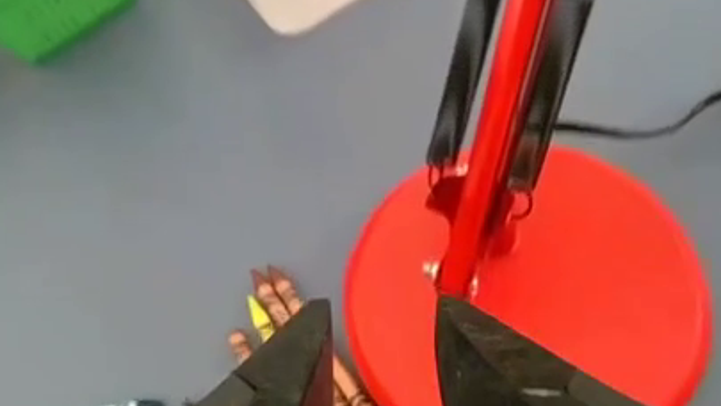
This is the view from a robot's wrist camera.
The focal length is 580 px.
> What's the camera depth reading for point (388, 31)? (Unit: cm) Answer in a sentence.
Point (388, 31) lies at roughly 35.7 cm from the camera.
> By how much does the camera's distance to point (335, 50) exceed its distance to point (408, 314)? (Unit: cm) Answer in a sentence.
The offset in depth of point (335, 50) relative to point (408, 314) is 11.5 cm.
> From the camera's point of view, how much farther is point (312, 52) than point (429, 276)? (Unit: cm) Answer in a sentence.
The depth of point (312, 52) exceeds that of point (429, 276) by 11.1 cm.
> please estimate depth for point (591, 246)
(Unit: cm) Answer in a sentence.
In this image, the depth of point (591, 246) is roughly 24.3 cm.
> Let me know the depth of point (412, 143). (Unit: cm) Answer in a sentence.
Point (412, 143) lies at roughly 31.5 cm from the camera.
